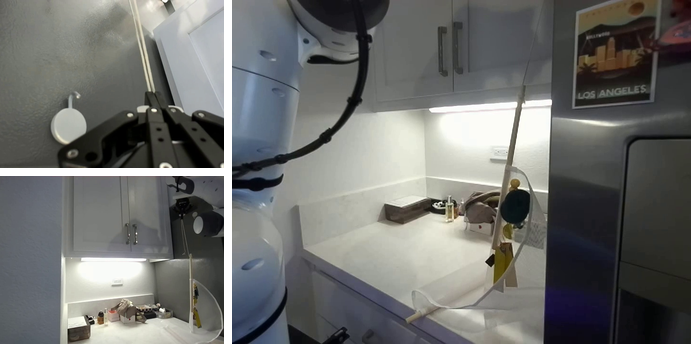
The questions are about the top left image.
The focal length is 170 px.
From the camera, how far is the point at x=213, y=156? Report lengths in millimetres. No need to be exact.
72mm
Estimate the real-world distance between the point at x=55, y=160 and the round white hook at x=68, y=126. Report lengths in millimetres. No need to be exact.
83mm
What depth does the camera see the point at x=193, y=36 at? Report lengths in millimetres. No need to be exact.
321mm
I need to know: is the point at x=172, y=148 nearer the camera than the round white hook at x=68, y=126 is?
yep
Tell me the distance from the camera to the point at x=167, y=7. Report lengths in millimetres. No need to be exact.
835mm
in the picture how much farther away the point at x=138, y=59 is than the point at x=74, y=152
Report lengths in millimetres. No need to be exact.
252mm
